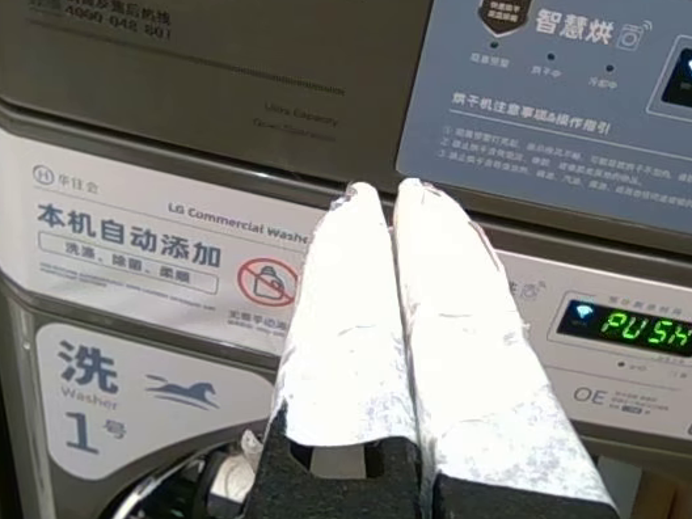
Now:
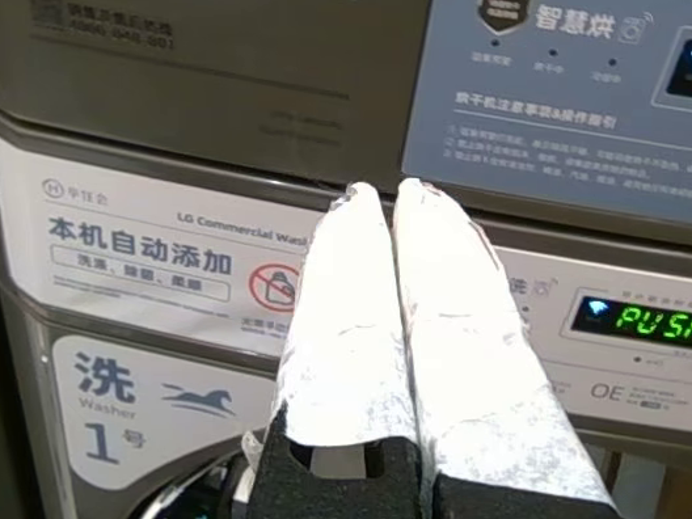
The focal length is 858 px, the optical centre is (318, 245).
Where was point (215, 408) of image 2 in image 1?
[198, 400]
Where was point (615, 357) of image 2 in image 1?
[599, 361]
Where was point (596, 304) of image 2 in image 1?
[583, 308]
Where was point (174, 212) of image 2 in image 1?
[165, 203]
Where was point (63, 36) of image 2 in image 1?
[59, 21]
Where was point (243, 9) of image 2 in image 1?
[242, 2]
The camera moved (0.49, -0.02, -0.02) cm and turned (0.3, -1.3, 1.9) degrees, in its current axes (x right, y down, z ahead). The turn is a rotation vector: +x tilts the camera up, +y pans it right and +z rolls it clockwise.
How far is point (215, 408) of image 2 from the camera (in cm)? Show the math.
In image 1: (198, 400)
Lens distortion: small
Corrected for the turn = (198, 400) rotated by (-0.3, 1.3, -1.9) degrees = (223, 408)
Parallax in x = 223 - 215 = 8 px, too small to triangulate
Depth ≈ 51.0 cm
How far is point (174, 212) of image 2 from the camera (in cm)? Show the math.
In image 1: (165, 203)
Lens distortion: small
Corrected for the turn = (165, 203) rotated by (-0.3, 1.3, -1.9) degrees = (184, 212)
Parallax in x = 184 - 174 = 10 px
Pixels from centre = 184 - 318 = -134 px
Depth = (focal length · move right - pixels from centre · move ahead) / parallax = (858 · 0.49 - (-134) · (-0.02)) / 10 = (420.42 - 2.68) / 10 = 417.74 / 10 = 41.8 cm
